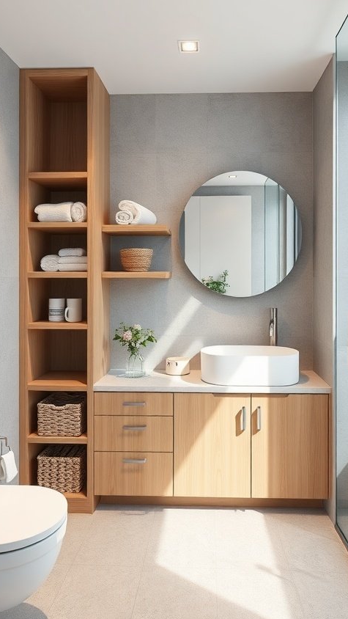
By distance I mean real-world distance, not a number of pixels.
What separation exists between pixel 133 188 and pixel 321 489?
2.12 meters

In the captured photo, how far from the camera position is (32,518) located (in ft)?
6.47

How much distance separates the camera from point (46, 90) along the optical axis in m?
3.26

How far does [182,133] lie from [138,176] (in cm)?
38

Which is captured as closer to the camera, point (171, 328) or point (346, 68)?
point (346, 68)

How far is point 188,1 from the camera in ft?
7.54

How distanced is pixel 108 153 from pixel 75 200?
37 centimetres

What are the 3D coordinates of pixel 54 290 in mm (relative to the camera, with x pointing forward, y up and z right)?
(3551, 121, -769)

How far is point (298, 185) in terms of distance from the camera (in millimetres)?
3452

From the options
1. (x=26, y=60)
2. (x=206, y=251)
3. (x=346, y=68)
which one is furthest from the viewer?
(x=206, y=251)

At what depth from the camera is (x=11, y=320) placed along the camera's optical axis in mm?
2967

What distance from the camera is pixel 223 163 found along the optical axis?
11.4ft

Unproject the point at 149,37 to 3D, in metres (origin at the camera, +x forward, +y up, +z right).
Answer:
(2.64, 1.32, -0.12)

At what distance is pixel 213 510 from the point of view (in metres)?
3.19

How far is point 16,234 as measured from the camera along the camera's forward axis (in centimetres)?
305

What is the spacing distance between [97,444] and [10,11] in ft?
7.26

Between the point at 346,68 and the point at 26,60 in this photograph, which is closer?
the point at 346,68

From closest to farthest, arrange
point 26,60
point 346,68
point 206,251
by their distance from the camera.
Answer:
1. point 346,68
2. point 26,60
3. point 206,251

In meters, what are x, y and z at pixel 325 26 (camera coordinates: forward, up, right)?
(2.54, 1.32, 0.71)

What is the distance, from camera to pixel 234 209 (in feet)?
11.3

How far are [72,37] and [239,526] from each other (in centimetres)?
265

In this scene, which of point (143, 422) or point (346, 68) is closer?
point (346, 68)

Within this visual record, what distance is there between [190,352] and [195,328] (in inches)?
6.1
